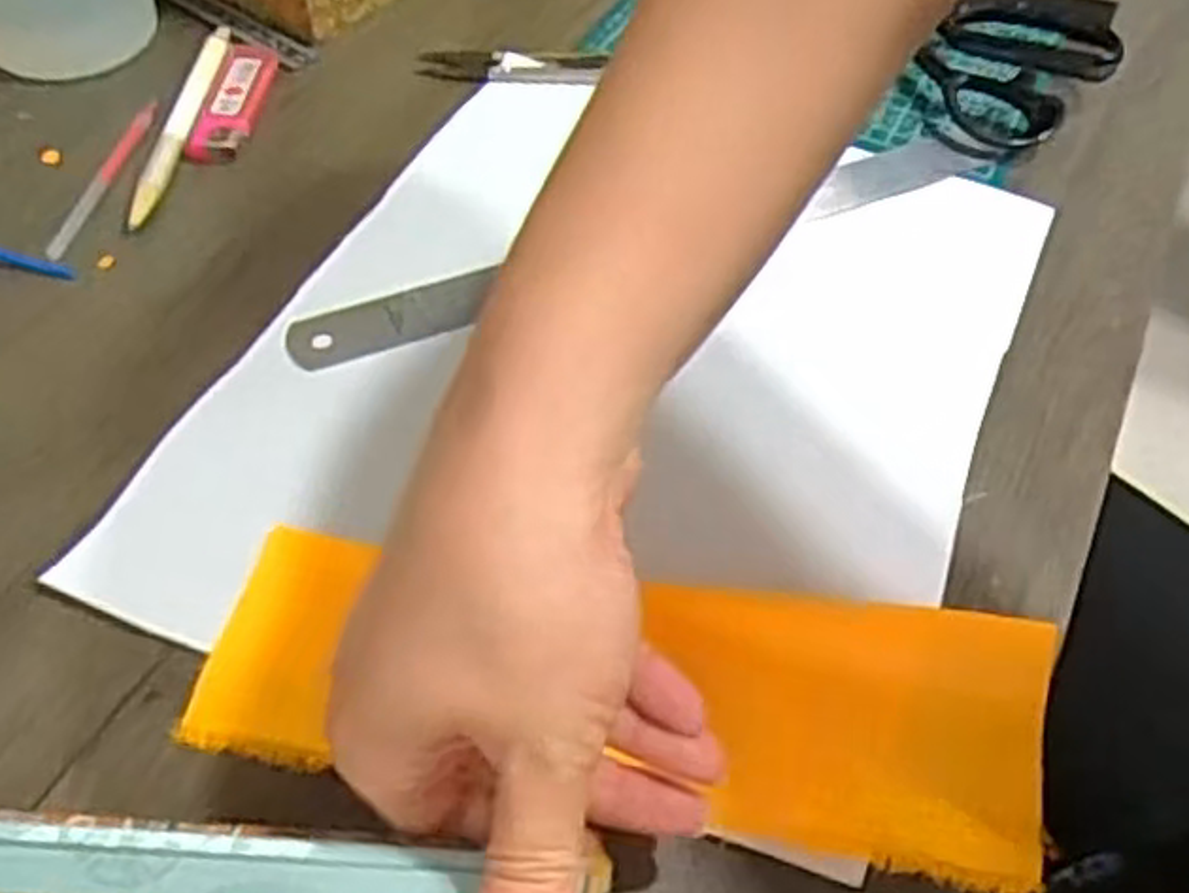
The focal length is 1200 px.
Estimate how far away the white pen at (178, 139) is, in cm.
53.0
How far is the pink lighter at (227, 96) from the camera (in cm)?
54.4
